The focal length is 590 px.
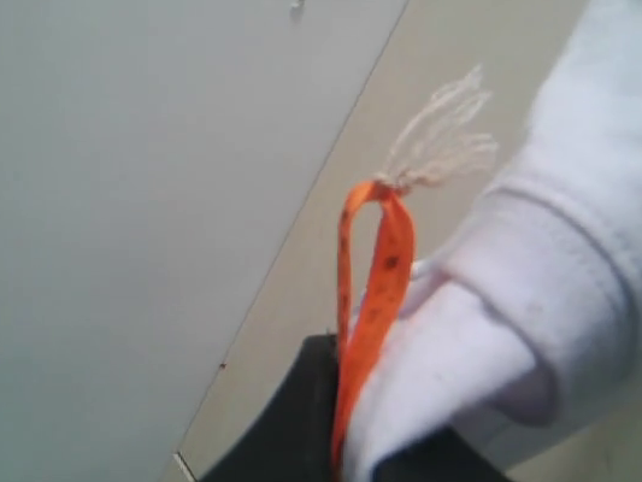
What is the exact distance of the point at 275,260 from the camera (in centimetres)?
68.1

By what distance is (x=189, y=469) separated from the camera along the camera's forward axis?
717 millimetres

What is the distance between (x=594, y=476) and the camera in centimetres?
42.4

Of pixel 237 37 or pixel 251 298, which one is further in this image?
pixel 251 298

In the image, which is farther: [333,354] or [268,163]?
[268,163]

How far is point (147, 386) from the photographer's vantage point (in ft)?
2.11

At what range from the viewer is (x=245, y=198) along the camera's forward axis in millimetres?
602

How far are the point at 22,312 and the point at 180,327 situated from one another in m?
0.17

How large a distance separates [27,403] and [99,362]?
0.07 m

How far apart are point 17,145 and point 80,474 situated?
1.241 feet

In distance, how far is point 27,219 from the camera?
1.509ft

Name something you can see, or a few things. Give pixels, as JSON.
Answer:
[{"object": "ribbed collar", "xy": [583, 262]}, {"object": "small orange neck tag", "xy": [372, 291]}]

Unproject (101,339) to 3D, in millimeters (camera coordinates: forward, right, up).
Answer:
(568, -205, -91)

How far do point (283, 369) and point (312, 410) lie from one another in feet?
1.86

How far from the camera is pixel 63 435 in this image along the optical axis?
0.60m

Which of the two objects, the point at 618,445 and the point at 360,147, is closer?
the point at 618,445

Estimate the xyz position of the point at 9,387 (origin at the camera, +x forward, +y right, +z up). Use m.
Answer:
(0.527, -0.267, -0.125)

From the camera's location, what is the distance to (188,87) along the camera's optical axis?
19.53 inches
